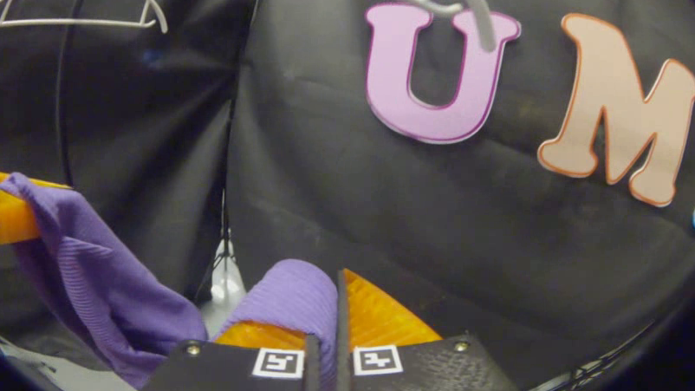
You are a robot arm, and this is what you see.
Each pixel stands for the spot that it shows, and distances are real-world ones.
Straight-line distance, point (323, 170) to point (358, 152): nine centimetres.
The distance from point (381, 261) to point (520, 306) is thirty-two centimetres.
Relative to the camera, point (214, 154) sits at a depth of sixty-seven centimetres.
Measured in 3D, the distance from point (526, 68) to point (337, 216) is fifty centimetres.
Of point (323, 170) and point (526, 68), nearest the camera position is point (526, 68).
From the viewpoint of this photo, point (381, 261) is fifty-seven centimetres away.
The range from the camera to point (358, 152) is fifty-six centimetres.
